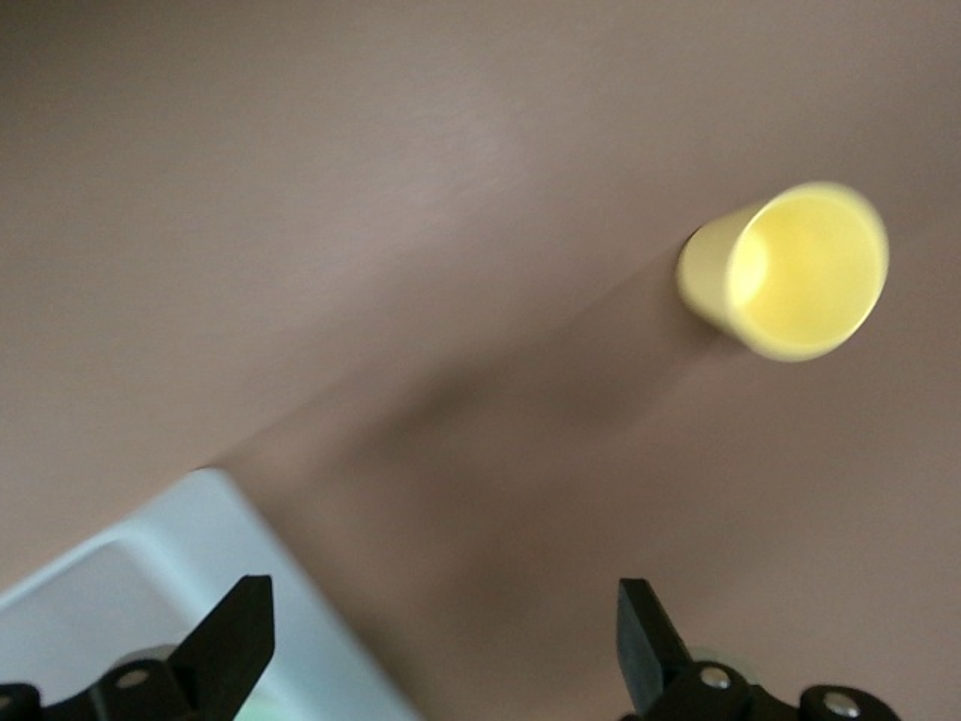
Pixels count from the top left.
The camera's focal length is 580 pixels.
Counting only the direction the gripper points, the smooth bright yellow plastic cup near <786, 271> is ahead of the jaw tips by 187mm.
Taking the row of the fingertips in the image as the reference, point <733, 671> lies below it.
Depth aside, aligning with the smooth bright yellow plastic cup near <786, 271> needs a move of 187mm right and 103mm up.
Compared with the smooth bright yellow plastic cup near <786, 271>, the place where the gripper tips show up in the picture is lower.
